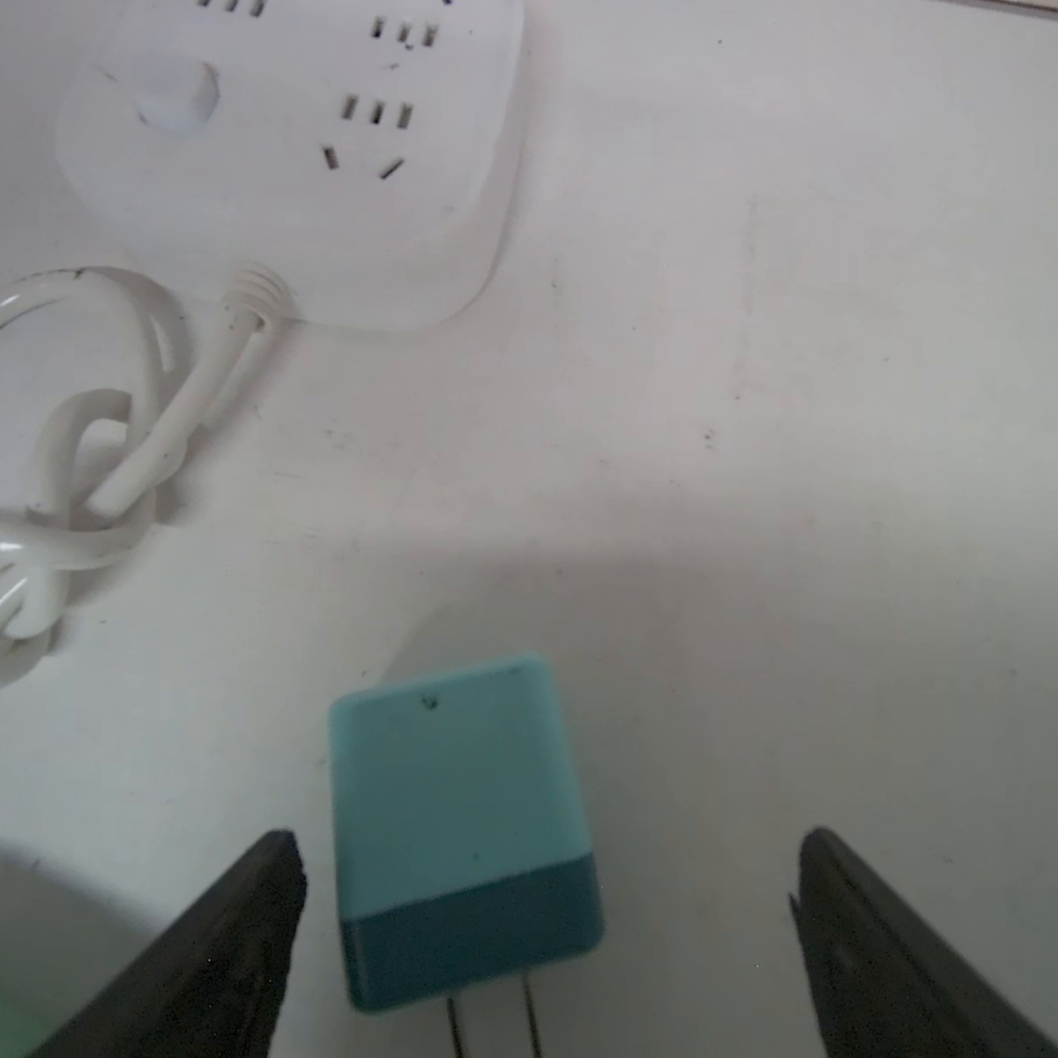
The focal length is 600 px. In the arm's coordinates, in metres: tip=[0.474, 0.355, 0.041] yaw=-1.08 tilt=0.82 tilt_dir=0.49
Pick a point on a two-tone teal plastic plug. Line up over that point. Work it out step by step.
Two-tone teal plastic plug: at (464, 825)
Spot straight below the gripper: (544, 858)
Error right in the picture: about -0.012 m
Error up in the picture: about 0.004 m
Picture right, in the arm's axes = (cos(yaw), sin(yaw)) = (cos(-1.08), sin(-1.08)) = (0.471, -0.882)
Picture up, in the arm's axes = (-sin(yaw), cos(yaw)) = (0.882, 0.471)
Move = error right * picture right + error up * picture up = -0.012 * (0.471, -0.882) + 0.004 * (0.882, 0.471) = (-0.002, 0.012) m
Target = tip + move = (0.474, 0.355) + (-0.002, 0.012) = (0.472, 0.367) m
Distance to move = sqrt((-0.002)^2 + 0.012^2) = 0.012 m
Lined up before the move (within 0.02 m)? 0.012 < 0.02, so yes
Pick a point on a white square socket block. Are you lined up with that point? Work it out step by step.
White square socket block: at (294, 166)
Spot straight below the gripper: (544, 858)
Error right in the picture: about -0.054 m
Error up in the picture: about 0.128 m
Picture right, in the arm's axes = (cos(yaw), sin(yaw)) = (cos(-1.08), sin(-1.08)) = (0.471, -0.882)
Picture up, in the arm's axes = (-sin(yaw), cos(yaw)) = (0.882, 0.471)
Move = error right * picture right + error up * picture up = -0.054 * (0.471, -0.882) + 0.128 * (0.882, 0.471) = (0.087, 0.108) m
Target = tip + move = (0.474, 0.355) + (0.087, 0.108) = (0.561, 0.463) m
Distance to move = sqrt(0.087^2 + 0.108^2) = 0.139 m
Lined up (within 0.02 m)? 0.139 >= 0.02, so no
